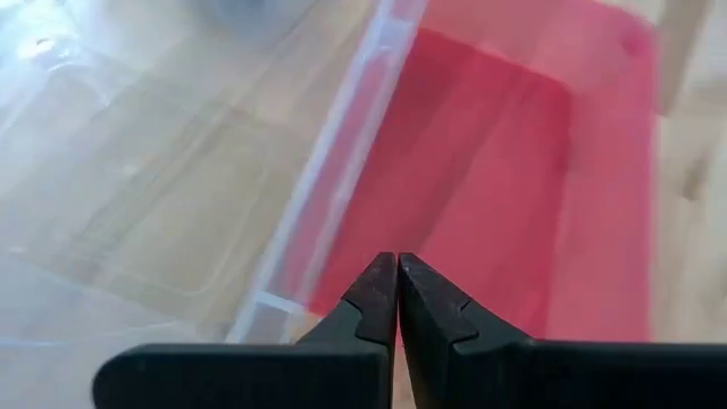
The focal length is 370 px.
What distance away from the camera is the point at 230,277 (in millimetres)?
224

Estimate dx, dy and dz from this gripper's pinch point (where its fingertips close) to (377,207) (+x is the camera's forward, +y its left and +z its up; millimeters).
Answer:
(145, 2, 19)

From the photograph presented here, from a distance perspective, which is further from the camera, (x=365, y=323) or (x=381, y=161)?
(x=381, y=161)

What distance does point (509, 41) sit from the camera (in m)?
0.287

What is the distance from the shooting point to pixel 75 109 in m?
0.232

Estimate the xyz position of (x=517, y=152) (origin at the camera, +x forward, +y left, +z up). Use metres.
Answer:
(0.290, -0.120, 0.043)

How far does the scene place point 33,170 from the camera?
21.8 cm

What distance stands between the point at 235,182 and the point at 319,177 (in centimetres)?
5.5

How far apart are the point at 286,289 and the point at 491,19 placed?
24.6 centimetres

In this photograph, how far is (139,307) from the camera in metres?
0.210

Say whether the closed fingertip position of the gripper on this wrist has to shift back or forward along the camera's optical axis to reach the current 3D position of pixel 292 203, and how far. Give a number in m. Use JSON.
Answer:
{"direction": "forward", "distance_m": 0.134}

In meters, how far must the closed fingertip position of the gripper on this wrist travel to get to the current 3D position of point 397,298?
0.027

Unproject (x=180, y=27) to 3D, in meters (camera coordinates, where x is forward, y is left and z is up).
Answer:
(0.262, 0.134, 0.130)

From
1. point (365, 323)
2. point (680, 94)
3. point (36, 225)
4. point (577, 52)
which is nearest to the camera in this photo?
point (365, 323)

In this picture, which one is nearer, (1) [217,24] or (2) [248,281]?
(2) [248,281]

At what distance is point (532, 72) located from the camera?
0.312 meters

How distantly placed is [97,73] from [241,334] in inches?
7.74

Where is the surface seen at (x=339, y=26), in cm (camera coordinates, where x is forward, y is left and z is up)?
(29.1, 2.2, 14.4)

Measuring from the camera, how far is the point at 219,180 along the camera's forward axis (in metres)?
0.239

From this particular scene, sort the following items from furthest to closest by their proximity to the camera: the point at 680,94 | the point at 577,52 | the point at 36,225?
the point at 680,94
the point at 577,52
the point at 36,225

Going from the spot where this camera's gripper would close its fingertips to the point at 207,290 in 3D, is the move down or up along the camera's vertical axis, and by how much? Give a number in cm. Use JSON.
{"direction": "down", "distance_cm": 3.0}

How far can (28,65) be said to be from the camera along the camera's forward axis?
0.234 m

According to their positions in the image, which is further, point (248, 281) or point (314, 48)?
point (314, 48)

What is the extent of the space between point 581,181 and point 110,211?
32.5 centimetres

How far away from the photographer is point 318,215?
9.64 inches

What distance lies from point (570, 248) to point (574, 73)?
14.7cm

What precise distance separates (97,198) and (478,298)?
0.822 feet
